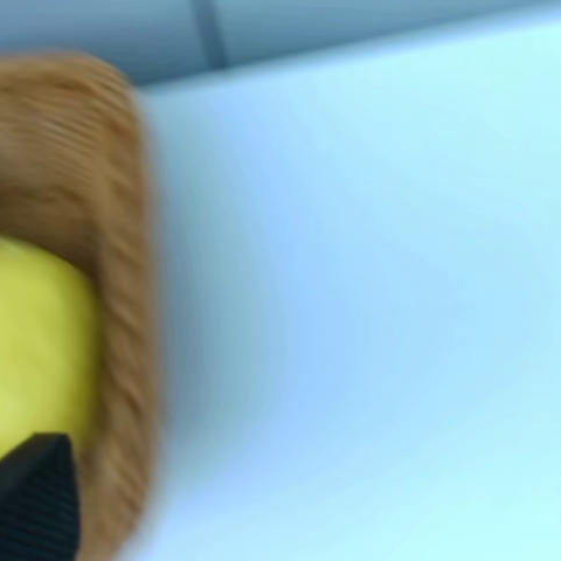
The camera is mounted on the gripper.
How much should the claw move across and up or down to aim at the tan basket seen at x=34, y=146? 12.0cm to the left, then 1.1cm up.
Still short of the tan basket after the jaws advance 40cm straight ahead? No.
